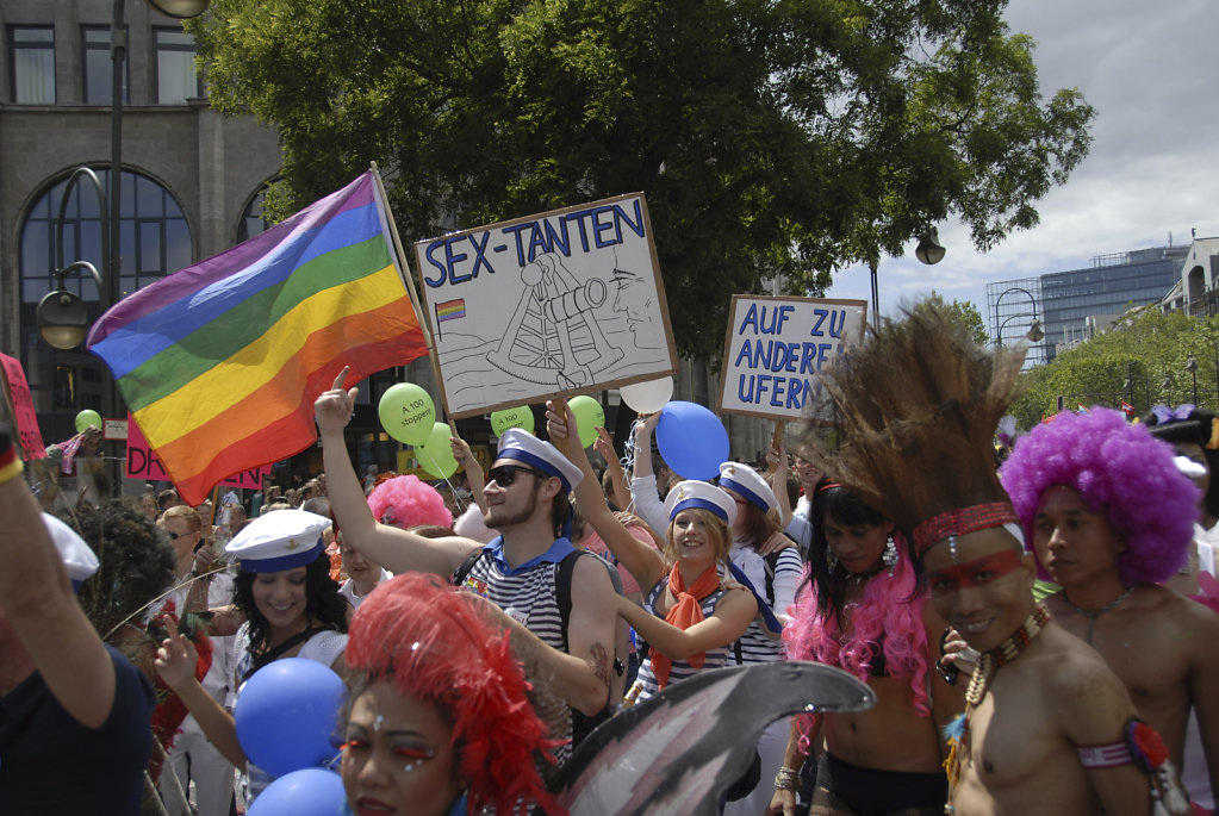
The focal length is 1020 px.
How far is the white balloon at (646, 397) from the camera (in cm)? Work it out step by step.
Edge pixels: (621, 399), (674, 387)
Actual size ≈ 37.7 cm
Size in the image = √((674 - 621)² + (399 - 387)²) = 54 px
Depth = focal length × actual size / size in the image = 1020 × 37.7 / 54 = 712.1 cm
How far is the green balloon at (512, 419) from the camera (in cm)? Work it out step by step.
Edge pixels: (491, 426), (534, 418)
Actual size ≈ 41.9 cm
Size in the image = √((534 - 491)² + (426 - 418)²) = 44 px
Depth = focal length × actual size / size in the image = 1020 × 41.9 / 44 = 971.3 cm
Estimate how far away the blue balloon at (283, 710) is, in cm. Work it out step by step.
Edge pixels: (286, 658), (286, 774)
Actual size ≈ 29.4 cm
Size in the image = 774 - 658 = 116 px
Depth = focal length × actual size / size in the image = 1020 × 29.4 / 116 = 258.5 cm
